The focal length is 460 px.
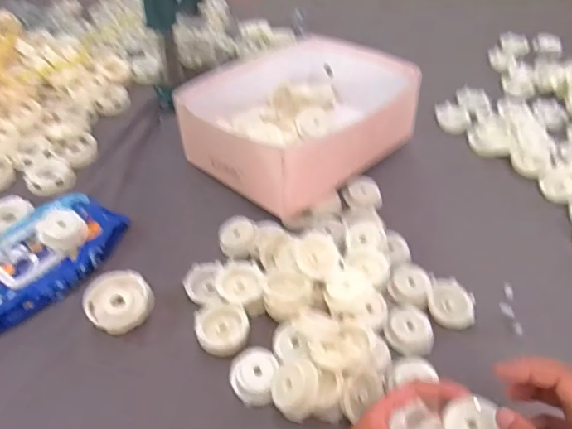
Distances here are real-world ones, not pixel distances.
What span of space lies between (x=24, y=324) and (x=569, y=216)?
2.339 ft

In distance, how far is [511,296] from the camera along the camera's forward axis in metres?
0.566

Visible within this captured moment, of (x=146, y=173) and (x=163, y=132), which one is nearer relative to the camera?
(x=146, y=173)

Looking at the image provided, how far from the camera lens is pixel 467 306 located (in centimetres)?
53.3

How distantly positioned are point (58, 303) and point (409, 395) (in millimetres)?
392

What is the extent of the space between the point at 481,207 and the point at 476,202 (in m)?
0.013

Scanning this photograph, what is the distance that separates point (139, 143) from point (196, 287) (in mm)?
301

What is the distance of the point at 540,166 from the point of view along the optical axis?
715 mm

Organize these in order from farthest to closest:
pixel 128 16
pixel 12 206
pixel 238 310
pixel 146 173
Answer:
1. pixel 128 16
2. pixel 146 173
3. pixel 12 206
4. pixel 238 310

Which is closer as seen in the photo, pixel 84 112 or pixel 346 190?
pixel 346 190

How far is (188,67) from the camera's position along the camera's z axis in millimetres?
855

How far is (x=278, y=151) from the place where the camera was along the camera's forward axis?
1.787 feet

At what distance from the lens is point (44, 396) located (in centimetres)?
48.4

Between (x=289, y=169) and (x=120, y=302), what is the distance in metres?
0.248

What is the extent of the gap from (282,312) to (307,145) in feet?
0.670

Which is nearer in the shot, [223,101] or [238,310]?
[238,310]

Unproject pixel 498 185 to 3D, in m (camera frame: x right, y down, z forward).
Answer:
(0.316, -0.043, 0.687)

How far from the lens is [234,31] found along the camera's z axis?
3.173ft

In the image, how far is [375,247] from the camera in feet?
1.881

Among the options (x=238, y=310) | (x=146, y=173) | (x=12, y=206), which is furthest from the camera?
(x=146, y=173)

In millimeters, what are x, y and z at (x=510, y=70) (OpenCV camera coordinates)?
(453, -291, 933)

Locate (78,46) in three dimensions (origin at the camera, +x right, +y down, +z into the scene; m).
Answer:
(-0.394, -0.319, 0.876)

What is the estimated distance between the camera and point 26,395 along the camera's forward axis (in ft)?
1.580
